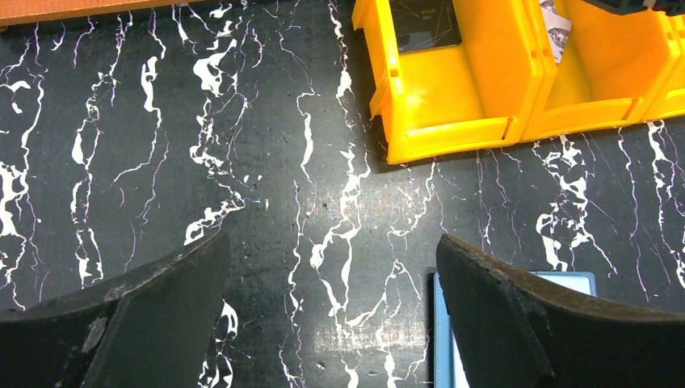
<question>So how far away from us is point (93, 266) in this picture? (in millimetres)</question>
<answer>287 mm.</answer>
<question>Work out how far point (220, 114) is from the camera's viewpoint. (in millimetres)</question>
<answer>316 mm.</answer>
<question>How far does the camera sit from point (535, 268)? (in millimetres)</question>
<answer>322 mm.</answer>
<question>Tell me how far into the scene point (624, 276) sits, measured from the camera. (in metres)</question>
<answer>0.329 m.</answer>
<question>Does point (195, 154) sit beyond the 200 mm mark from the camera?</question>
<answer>Yes.</answer>
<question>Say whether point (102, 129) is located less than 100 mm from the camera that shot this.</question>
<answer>No.</answer>
